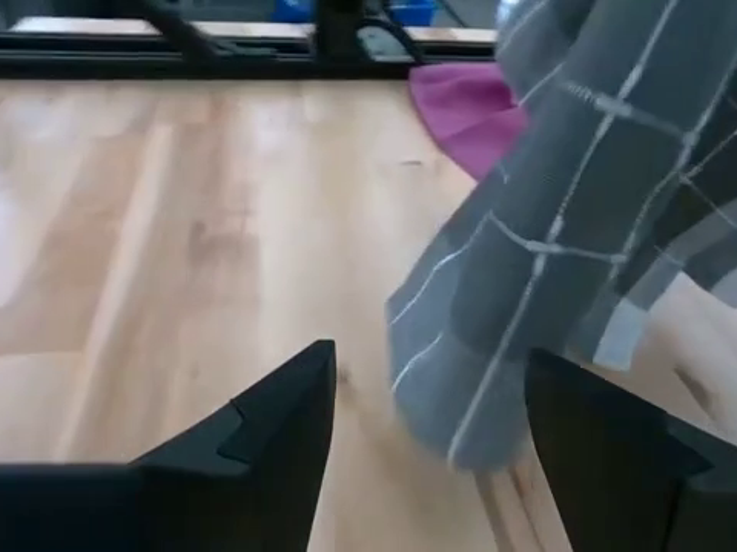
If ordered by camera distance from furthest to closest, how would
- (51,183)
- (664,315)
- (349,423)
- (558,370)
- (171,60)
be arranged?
(171,60), (51,183), (664,315), (349,423), (558,370)

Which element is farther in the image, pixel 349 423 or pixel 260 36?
pixel 260 36

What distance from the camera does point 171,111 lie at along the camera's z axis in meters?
0.441

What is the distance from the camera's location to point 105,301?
27.3cm

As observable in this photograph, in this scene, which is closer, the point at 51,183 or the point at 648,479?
the point at 648,479

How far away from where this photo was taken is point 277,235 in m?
0.319

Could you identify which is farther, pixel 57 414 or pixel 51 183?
pixel 51 183

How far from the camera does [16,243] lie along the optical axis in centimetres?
30.3

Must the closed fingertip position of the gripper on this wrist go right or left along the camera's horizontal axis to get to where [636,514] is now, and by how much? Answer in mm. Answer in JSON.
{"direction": "right", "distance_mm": 22}

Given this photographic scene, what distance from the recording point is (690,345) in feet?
0.864

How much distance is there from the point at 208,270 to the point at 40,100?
286mm

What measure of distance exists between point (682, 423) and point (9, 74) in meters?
0.589

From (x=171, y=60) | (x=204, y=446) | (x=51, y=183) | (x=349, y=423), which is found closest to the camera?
(x=204, y=446)

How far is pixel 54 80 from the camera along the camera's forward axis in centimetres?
47.2

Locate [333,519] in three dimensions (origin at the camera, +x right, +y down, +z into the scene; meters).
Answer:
(-0.013, 0.092, 0.186)

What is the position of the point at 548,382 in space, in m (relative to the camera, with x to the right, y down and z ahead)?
(0.033, 0.020, 0.090)

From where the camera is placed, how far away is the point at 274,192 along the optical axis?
356mm

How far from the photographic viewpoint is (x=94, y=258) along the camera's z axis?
29.7 centimetres

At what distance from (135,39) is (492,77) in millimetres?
365

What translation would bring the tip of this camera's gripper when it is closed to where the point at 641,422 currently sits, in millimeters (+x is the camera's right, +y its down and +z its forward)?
(24, 2, -40)

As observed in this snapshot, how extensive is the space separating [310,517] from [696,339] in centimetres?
26.5

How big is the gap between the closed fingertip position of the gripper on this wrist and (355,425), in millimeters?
120

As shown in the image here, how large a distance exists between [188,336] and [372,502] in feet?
0.414

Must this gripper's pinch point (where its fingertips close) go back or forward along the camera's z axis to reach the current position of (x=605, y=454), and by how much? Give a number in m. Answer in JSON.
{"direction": "back", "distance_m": 0.037}

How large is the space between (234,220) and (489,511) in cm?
23.4

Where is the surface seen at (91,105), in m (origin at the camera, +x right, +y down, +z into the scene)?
(-0.242, -0.150, 0.439)

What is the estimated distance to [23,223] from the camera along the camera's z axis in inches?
12.52
